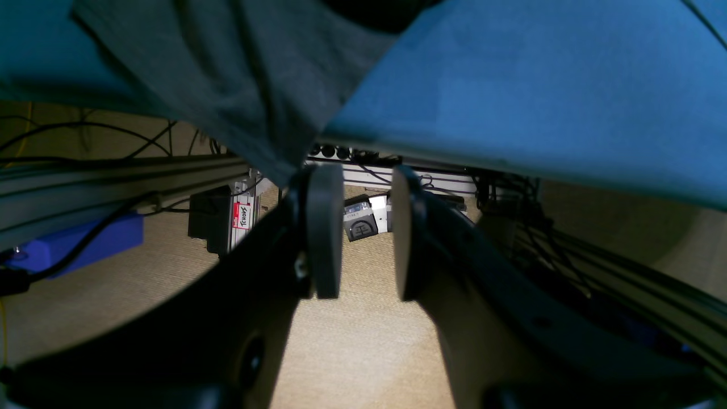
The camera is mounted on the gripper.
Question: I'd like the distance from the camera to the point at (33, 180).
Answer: 284 millimetres

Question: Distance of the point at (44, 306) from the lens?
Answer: 1000 millimetres

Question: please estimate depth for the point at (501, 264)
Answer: 68 millimetres

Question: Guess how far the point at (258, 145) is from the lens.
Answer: 197 millimetres

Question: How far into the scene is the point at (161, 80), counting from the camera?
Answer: 180 millimetres

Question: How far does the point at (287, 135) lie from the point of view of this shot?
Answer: 189 millimetres

